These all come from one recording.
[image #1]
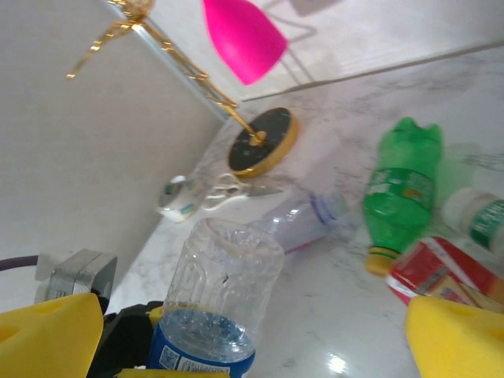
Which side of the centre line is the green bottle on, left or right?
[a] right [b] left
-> a
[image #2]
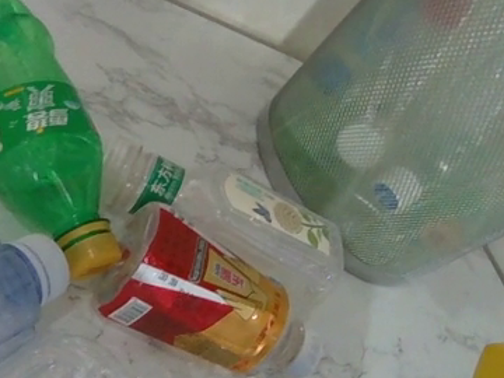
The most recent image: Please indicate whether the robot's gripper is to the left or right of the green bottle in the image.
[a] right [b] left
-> a
